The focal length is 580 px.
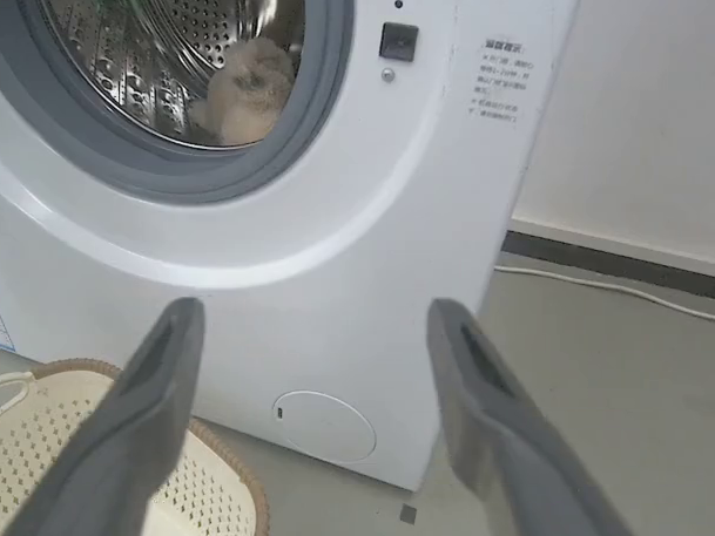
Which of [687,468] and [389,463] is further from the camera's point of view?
[687,468]

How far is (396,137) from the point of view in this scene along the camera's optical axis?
0.408 metres

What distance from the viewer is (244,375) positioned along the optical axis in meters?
0.583

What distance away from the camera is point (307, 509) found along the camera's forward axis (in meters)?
0.620

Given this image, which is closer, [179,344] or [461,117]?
[179,344]

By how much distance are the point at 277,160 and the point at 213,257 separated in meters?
0.127

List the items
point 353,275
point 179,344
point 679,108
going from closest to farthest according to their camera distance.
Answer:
1. point 179,344
2. point 353,275
3. point 679,108

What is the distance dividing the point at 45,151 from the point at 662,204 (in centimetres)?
85.1

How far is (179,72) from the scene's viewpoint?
806mm

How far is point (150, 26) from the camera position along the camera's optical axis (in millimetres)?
801

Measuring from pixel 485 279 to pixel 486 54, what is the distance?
163 mm

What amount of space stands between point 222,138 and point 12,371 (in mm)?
421

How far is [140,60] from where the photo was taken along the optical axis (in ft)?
2.534

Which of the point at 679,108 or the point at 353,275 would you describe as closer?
the point at 353,275

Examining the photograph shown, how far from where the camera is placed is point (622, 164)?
896 mm

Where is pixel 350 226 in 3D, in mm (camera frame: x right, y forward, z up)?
(-7, 454, 32)

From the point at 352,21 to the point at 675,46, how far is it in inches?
23.68

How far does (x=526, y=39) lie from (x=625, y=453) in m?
0.579

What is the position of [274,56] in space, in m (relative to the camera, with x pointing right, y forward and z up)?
(-0.087, 0.594, 0.219)

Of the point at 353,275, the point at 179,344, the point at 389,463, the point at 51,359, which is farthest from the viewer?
the point at 51,359

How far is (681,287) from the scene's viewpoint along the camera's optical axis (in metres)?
0.975

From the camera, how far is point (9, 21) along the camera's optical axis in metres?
0.471

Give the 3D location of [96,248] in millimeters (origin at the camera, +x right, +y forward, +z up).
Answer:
(-258, 546, 20)
